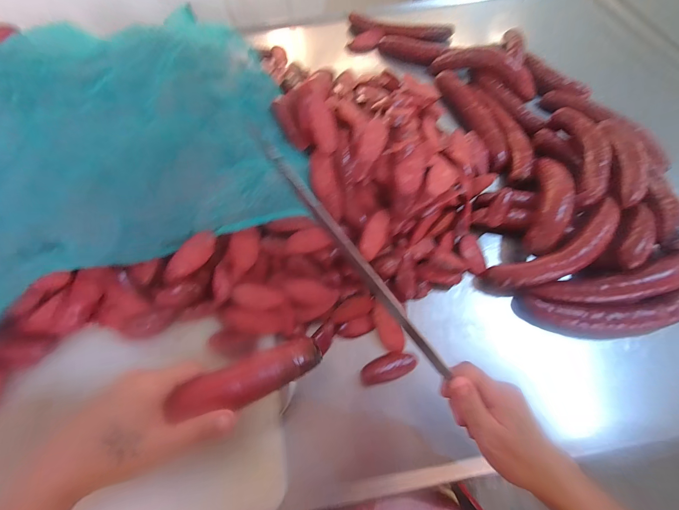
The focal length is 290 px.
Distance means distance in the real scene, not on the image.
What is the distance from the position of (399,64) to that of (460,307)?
0.643m

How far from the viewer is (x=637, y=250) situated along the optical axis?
1.394ft

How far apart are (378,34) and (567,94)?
1.534ft

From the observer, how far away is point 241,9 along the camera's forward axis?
1.768m

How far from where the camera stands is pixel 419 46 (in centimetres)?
71.0

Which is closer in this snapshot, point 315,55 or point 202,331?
point 202,331

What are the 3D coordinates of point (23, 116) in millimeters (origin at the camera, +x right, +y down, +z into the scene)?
(-421, -185, 392)

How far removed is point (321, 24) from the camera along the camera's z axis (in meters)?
1.841

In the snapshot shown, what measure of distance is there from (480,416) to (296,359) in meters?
0.171

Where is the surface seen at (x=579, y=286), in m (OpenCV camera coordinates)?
(0.355, 0.047, 0.434)

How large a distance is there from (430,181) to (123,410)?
0.437 metres

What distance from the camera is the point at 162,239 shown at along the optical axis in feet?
1.342

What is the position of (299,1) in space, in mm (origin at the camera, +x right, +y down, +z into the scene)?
(-238, -1510, 1752)

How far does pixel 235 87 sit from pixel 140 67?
144 millimetres

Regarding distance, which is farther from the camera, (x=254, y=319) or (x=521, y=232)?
(x=521, y=232)

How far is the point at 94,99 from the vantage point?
411 mm

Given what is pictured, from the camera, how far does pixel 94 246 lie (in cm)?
40.2

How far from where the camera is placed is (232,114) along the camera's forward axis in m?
0.434

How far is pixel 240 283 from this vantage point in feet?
1.408

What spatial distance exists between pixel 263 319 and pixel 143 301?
174 millimetres
